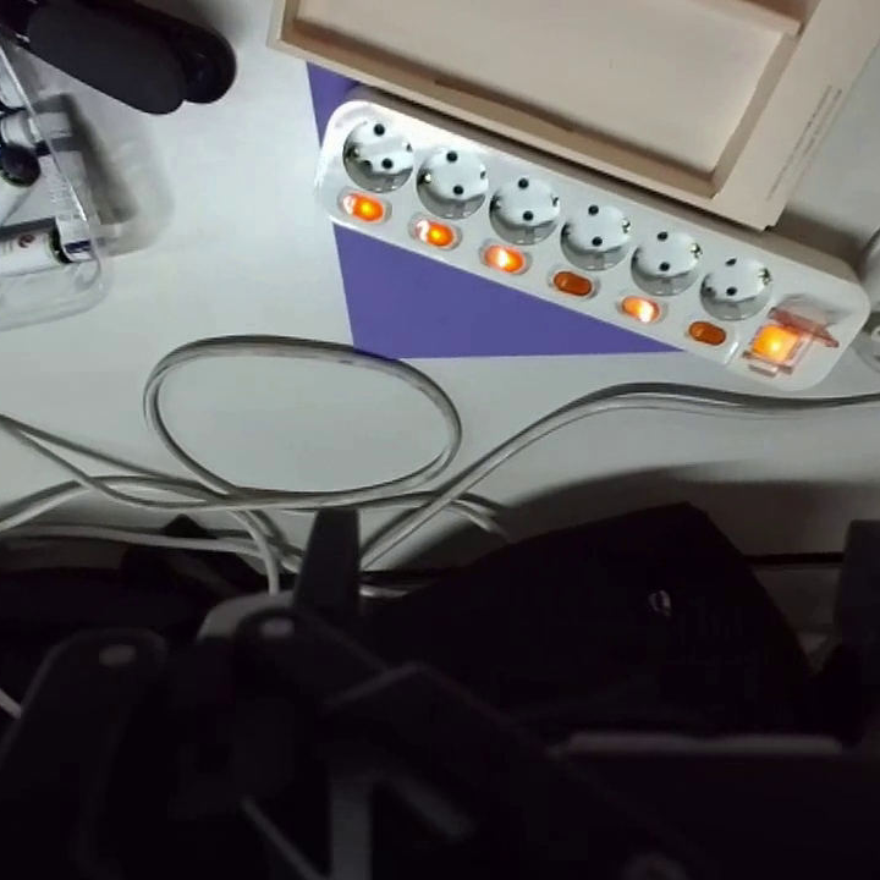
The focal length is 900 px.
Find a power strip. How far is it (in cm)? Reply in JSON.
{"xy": [434, 187], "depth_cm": 50.3}
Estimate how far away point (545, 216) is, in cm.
50.5
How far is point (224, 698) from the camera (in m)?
0.112
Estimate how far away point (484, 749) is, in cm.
8.7
